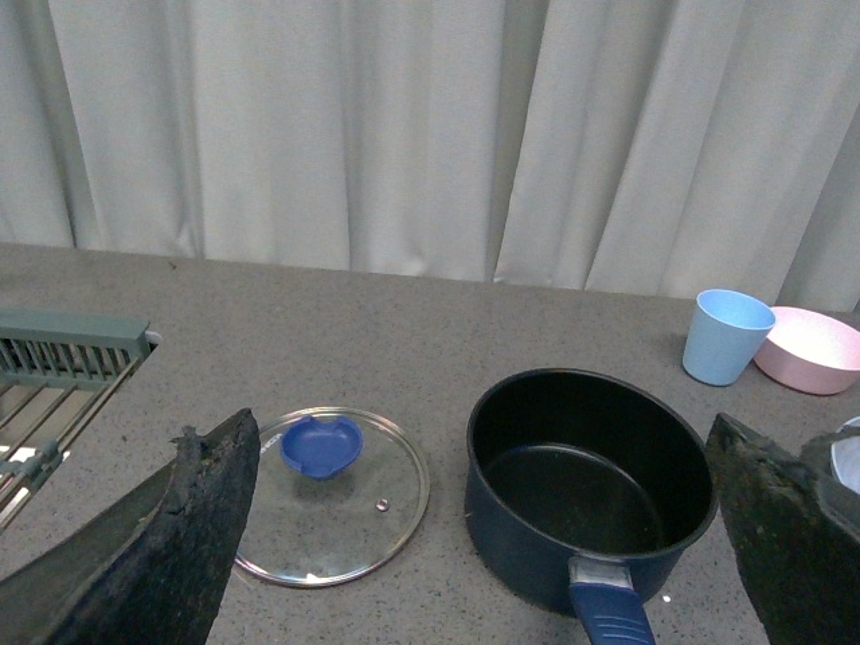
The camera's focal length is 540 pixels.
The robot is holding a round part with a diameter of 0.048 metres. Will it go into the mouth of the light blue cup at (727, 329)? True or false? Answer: True.
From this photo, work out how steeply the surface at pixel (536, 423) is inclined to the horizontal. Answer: 87 degrees.
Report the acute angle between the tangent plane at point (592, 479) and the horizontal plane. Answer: 3 degrees.
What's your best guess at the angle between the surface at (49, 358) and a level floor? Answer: 88 degrees.
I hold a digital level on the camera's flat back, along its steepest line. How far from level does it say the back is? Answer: 58 degrees.
